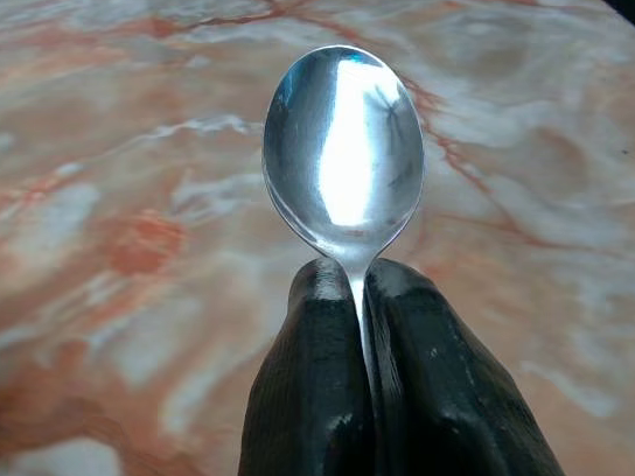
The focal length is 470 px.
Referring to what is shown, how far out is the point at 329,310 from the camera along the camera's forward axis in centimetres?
7.4

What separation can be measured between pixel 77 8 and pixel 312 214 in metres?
0.496

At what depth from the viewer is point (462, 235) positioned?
231mm

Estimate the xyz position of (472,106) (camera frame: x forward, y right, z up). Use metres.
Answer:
(0.319, 0.104, 0.089)

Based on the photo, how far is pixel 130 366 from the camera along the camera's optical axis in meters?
0.178

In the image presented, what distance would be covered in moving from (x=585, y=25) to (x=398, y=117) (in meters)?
0.410

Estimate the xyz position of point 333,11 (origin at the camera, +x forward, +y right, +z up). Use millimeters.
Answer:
(451, 14, 218)

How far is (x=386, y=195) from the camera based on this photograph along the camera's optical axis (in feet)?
0.370

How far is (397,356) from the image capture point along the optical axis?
70mm

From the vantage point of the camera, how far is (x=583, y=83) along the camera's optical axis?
34.2 centimetres

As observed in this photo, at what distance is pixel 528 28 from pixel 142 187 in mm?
362

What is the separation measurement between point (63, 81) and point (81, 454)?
0.303m

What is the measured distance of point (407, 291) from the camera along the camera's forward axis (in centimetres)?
7.9

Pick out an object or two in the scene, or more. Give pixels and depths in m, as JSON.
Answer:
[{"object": "metal spoon", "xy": [342, 145], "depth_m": 0.112}]

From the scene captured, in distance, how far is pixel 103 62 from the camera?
377mm

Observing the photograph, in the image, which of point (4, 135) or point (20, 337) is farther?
point (4, 135)

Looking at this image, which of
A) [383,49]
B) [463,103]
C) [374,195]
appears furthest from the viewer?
[383,49]
